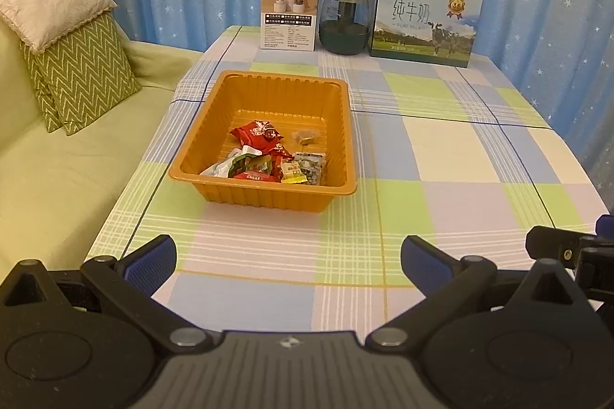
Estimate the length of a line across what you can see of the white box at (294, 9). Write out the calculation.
Actual span ≈ 13.2 cm
Edges: (260, 8), (317, 11)
Span in the image = √((317 - 260)² + (11 - 8)²) = 57 px
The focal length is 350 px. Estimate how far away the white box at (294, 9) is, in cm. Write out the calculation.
Distance = focal length · actual span / span in the image = 350 · 13.2 / 57 = 81.1 cm
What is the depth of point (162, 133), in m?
0.54
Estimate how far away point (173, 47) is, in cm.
125.8
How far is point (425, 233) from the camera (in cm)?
40.7
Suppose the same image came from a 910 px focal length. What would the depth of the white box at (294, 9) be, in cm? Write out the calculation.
Distance = focal length · actual span / span in the image = 910 · 13.2 / 57 = 210.7 cm
